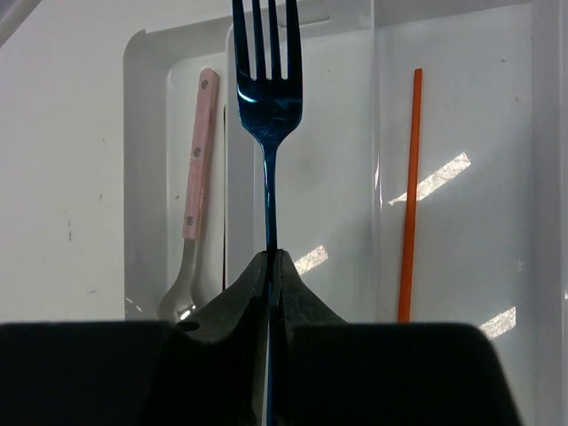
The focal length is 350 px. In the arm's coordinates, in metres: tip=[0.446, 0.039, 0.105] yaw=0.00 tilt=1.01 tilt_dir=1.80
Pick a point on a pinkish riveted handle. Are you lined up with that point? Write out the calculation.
Pinkish riveted handle: pixel (204, 126)
Spot straight below the gripper: (319, 256)
Gap right in the picture ≈ -0.075 m
Gap up in the picture ≈ 0.089 m
Picture right, in the arm's axes = (cos(yaw), sin(yaw)) = (cos(0.00), sin(0.00)) = (1.000, 0.000)
Picture up, in the arm's axes = (-sin(yaw), cos(yaw)) = (0.000, 1.000)
Move = gap right * picture right + gap up * picture up = -0.075 * (1.000, 0.000) + 0.089 * (0.000, 1.000) = (-0.075, 0.089) m
Goal = tip + move = (0.446, 0.039) + (-0.075, 0.089) = (0.371, 0.128) m
Distance to move = sqrt((-0.075)^2 + 0.089^2) = 0.116 m
Lined up (within 0.02 m)? 0.116 >= 0.02, so no
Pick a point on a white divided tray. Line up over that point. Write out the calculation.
White divided tray: pixel (488, 265)
Spot straight below the gripper: (319, 256)
Gap right in the picture ≈ 0.093 m
Gap up in the picture ≈ -0.006 m
Picture right, in the arm's axes = (cos(yaw), sin(yaw)) = (cos(0.00), sin(0.00)) = (1.000, 0.000)
Picture up, in the arm's axes = (-sin(yaw), cos(yaw)) = (0.000, 1.000)
Move = gap right * picture right + gap up * picture up = 0.093 * (1.000, 0.000) + (-0.006) * (0.000, 1.000) = (0.093, -0.006) m
Goal = tip + move = (0.446, 0.039) + (0.093, -0.006) = (0.539, 0.033) m
Distance to move = sqrt(0.093^2 + (-0.006)^2) = 0.093 m
Lined up already (within 0.02 m)? 0.093 >= 0.02, so no
